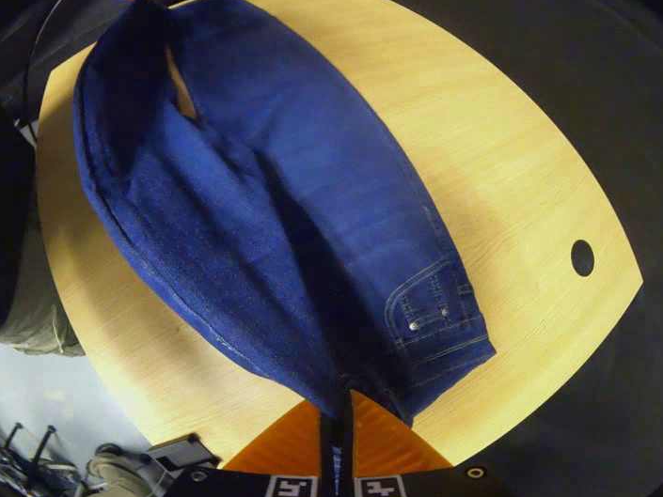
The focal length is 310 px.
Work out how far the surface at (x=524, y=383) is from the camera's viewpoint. about 25.7 cm
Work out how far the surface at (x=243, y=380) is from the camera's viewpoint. about 24.1 cm
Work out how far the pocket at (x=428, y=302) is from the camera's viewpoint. about 22.4 cm
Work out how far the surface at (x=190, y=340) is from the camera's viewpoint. about 24.4 cm
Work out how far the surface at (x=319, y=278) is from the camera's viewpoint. about 23.5 cm
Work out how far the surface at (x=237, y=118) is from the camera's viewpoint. about 25.7 cm
